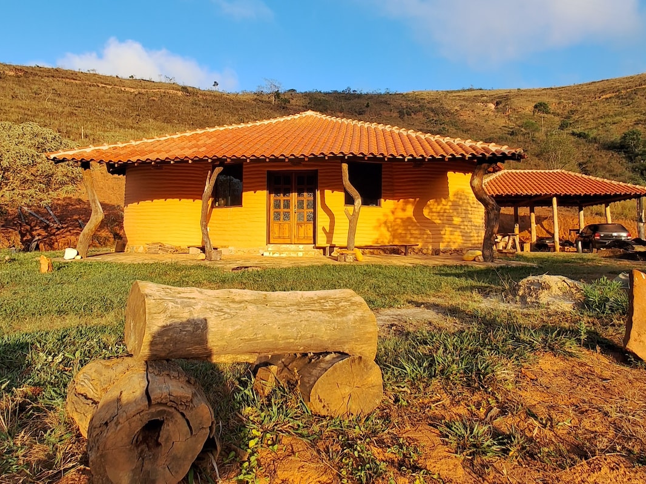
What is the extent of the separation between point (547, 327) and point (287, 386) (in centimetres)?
253

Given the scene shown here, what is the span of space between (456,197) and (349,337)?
9.62 meters

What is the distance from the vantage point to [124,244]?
1277 cm

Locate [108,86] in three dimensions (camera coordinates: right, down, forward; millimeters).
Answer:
(-20638, -14968, 39271)

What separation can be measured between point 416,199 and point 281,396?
9364mm

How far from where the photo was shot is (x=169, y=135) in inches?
487

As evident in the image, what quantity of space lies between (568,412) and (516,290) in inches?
122

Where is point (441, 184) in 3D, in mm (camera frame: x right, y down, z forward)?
(3295, -1606, 11147)

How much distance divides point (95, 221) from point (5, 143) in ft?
16.3

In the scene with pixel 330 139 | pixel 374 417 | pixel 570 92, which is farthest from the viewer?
pixel 570 92

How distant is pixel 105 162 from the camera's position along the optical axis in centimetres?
1009

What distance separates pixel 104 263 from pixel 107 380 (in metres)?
7.45

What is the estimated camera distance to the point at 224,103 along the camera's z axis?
126 feet

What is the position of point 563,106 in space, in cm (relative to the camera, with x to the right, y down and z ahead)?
(2754, -1557, 4577)

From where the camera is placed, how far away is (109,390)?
1.84m

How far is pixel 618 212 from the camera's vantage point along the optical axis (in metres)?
21.9

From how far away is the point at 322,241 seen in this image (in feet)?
36.8

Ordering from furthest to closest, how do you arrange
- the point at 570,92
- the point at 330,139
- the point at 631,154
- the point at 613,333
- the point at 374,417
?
the point at 570,92
the point at 631,154
the point at 330,139
the point at 613,333
the point at 374,417

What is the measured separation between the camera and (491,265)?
29.1ft

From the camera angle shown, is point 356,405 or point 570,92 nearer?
point 356,405

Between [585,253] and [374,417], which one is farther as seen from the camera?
[585,253]

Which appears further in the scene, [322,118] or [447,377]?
[322,118]

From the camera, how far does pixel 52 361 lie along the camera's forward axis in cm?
306
